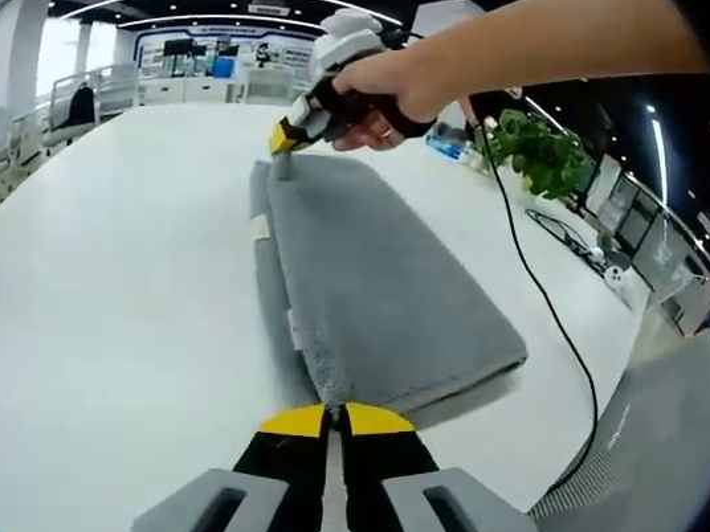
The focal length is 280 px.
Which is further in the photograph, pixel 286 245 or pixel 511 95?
pixel 511 95

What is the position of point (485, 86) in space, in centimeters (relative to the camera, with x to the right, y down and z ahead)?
(10.0, -13.8, 16.6)

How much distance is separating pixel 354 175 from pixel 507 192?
0.689m

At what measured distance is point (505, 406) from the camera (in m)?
0.165

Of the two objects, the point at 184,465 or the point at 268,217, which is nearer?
the point at 184,465

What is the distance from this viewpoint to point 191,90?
5.971ft

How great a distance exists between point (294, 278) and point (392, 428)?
123 mm

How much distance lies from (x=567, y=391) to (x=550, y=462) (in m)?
0.089

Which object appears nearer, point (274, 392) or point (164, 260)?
point (274, 392)

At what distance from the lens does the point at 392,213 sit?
11.86 inches

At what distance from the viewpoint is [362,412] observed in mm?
94

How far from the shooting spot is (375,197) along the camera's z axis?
0.319m

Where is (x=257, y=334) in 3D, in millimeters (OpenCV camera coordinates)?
(-60, 42, 162)

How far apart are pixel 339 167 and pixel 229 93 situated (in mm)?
2498

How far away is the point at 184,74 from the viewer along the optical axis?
3.757 meters

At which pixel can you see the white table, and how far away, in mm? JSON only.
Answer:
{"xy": [106, 301], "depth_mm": 136}

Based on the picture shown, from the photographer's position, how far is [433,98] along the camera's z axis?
19.4 cm

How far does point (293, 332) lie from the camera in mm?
167
